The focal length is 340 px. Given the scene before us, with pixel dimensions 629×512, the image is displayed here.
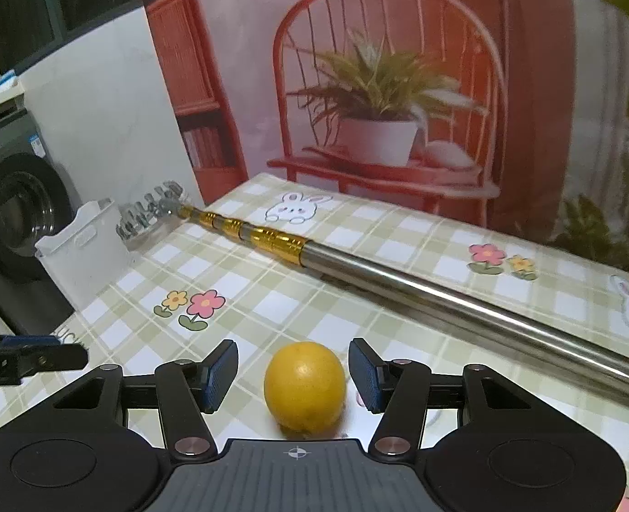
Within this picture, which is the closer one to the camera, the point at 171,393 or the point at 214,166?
the point at 171,393

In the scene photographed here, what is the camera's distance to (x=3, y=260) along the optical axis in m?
0.846

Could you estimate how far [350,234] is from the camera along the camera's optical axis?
419mm

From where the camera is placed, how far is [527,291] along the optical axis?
0.300 m

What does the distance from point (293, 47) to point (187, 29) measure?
0.899ft

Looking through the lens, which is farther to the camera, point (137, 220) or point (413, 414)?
point (137, 220)

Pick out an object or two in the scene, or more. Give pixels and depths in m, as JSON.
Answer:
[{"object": "telescopic steel pole", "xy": [446, 299], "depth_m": 0.278}, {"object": "green-checked tablecloth", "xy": [291, 299], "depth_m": 0.343}]

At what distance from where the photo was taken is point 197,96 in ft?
2.340

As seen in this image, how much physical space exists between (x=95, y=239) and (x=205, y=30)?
796 mm

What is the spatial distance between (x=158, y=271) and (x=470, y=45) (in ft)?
1.829

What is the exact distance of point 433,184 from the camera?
59.1 cm

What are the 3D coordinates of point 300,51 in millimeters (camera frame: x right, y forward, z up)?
(-21, 544, 375)

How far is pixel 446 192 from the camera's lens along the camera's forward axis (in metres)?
0.587

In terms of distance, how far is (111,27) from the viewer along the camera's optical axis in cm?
91.1

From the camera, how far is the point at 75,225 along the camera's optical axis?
40.47 inches

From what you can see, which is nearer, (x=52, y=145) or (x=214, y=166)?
(x=214, y=166)

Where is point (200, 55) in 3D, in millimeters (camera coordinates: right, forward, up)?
(-249, 635, 451)

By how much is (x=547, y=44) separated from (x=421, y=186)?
0.353 metres
